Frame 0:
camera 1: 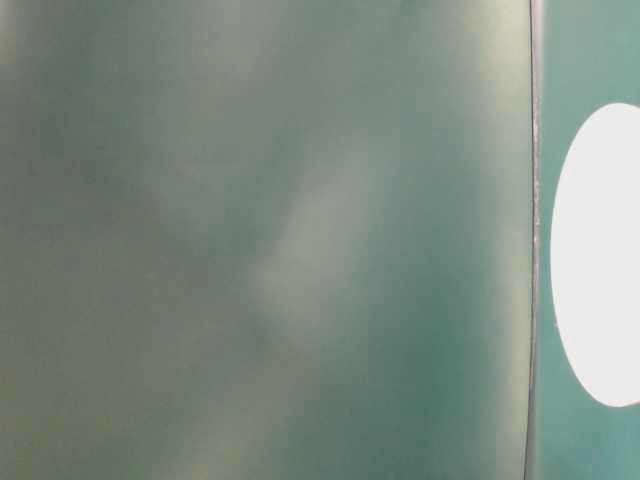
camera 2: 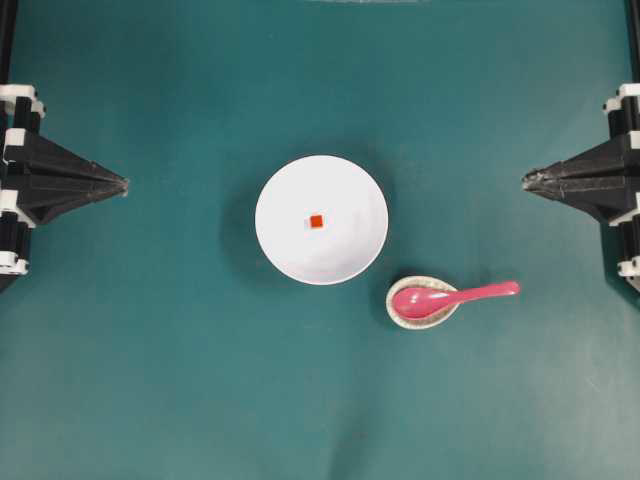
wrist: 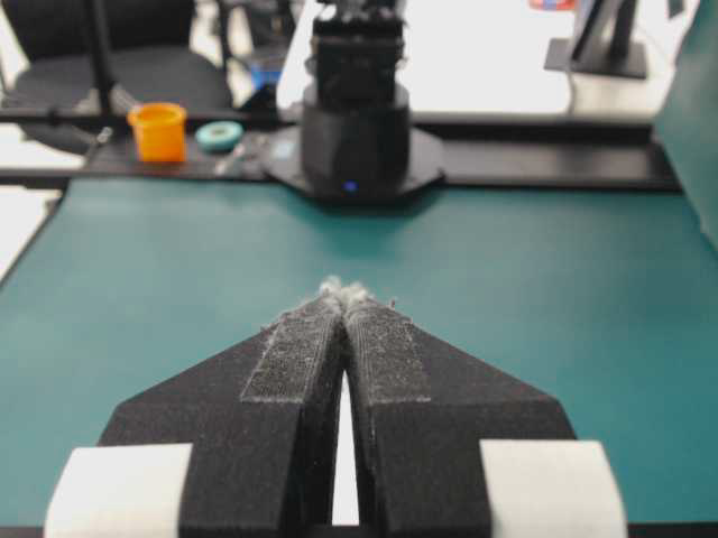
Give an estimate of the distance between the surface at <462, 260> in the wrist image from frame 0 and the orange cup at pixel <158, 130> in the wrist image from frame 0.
I'd say 39.4 cm.

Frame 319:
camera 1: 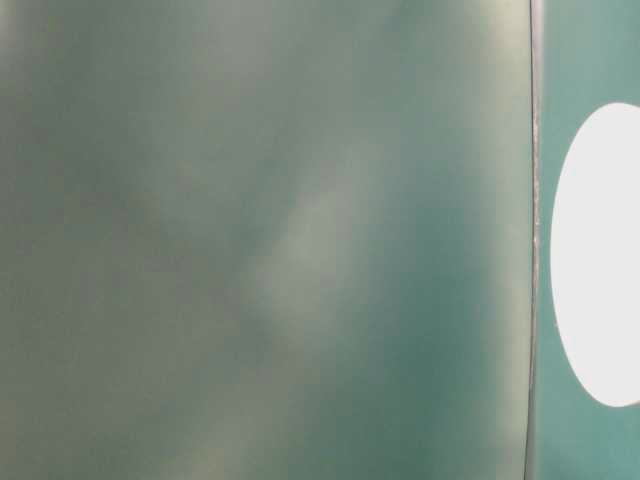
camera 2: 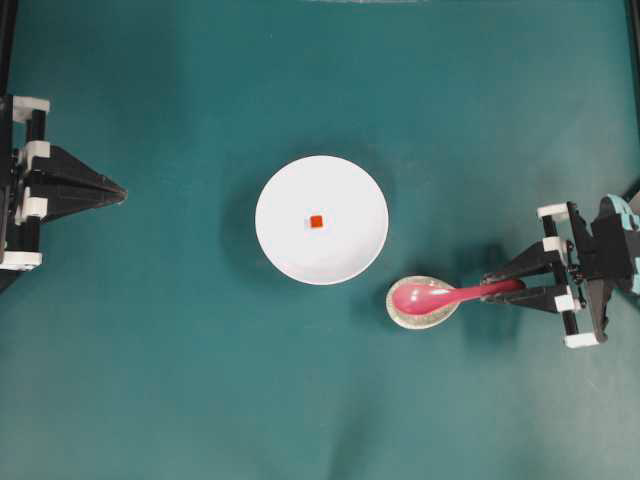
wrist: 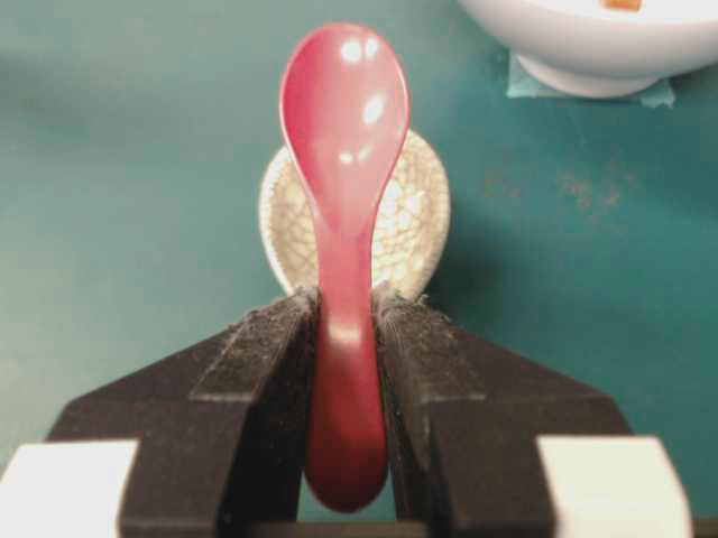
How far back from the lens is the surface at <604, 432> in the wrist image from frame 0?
Somewhere near 51.7 cm.

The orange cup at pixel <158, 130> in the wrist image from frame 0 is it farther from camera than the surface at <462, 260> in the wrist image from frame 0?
yep

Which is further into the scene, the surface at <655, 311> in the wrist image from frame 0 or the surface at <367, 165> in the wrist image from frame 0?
The surface at <367, 165> in the wrist image from frame 0 is the farther one.

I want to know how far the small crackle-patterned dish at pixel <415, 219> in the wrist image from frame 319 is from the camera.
Looks like 24.7 cm.

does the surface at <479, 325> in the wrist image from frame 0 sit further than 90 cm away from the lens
nope

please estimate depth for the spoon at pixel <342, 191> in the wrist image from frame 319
The depth is 17.0 cm.

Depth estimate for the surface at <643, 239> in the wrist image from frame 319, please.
Looks like 26.1 cm.

